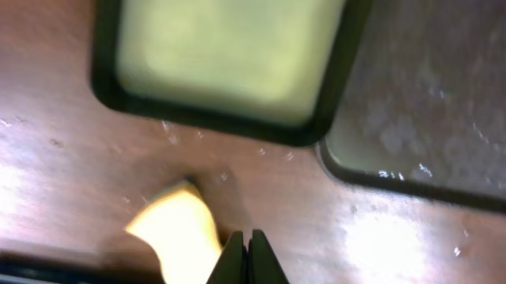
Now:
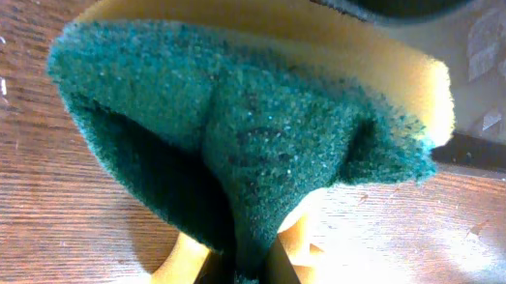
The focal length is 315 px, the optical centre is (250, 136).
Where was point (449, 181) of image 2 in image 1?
[410, 206]
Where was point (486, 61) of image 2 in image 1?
[397, 146]
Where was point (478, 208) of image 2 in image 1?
[450, 229]
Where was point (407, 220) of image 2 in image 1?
[389, 227]
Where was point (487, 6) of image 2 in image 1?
[384, 126]
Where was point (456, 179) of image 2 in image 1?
[415, 205]
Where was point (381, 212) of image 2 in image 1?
[366, 218]
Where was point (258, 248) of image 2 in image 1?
on the gripper
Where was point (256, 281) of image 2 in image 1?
on the gripper
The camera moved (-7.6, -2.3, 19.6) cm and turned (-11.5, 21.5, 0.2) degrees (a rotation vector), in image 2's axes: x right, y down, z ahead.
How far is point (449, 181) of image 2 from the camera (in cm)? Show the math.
Match in image 1: (410, 206)
Lens distortion: small
Without the rotation = (410, 206) rotated by (11.5, -21.5, -0.2) degrees = (278, 137)
Parallax in x = 278 - 449 = -171 px
Pixels from centre = 278 - 250 = 28 px
Depth = (focal length · move right - pixels from centre · move ahead) / parallax = (315 · (-7.6) - 28 · 19.6) / (-171) = (-2394 - 548.8) / (-171) = -2942.8 / (-171) = 17.2 cm
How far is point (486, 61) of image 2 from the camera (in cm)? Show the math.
Match in image 1: (397, 146)
Lens distortion: small
Without the rotation = (397, 146) rotated by (11.5, -21.5, -0.2) degrees = (270, 83)
Parallax in x = 270 - 486 = -216 px
Pixels from centre = 270 - 250 = 20 px
Depth = (focal length · move right - pixels from centre · move ahead) / parallax = (315 · (-7.6) - 20 · 19.6) / (-216) = (-2394 - 392) / (-216) = -2786 / (-216) = 12.9 cm
